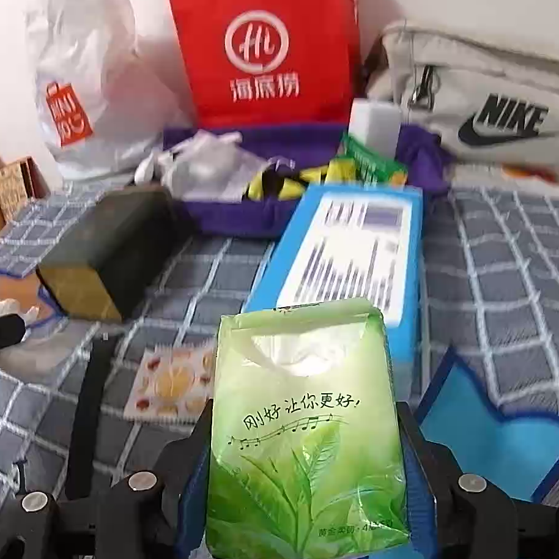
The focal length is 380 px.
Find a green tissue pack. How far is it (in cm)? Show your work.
Pixel: (303, 436)
Edge pixels: (211, 438), (398, 426)
Size in the image = √((398 − 211)² + (438 − 426)²) = 187 px
Actual size ≈ 5.0 cm
Distance = focal length × actual size ÷ size in the image = 380 × 5.0 ÷ 187 = 10.2 cm
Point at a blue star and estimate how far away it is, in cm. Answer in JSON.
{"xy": [495, 447], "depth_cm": 17.6}
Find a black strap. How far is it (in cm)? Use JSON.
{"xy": [90, 411], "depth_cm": 21.9}
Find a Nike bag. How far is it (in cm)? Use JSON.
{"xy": [509, 104], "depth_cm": 35.3}
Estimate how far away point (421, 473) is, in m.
0.08
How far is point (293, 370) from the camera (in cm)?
10.5
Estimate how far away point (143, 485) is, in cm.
7.2
